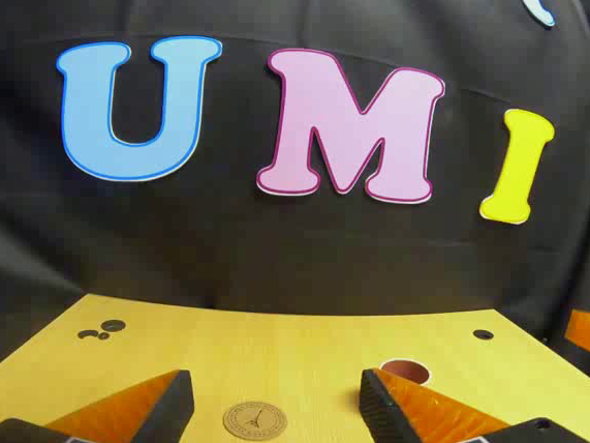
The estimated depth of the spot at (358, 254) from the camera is 66.7 centimetres.
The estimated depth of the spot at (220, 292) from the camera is 67.3 centimetres.
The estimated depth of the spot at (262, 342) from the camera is 58.3 centimetres.
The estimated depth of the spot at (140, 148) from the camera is 55.0 centimetres.
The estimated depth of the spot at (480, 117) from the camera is 59.5 centimetres.
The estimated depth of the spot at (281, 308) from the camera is 69.5 centimetres.
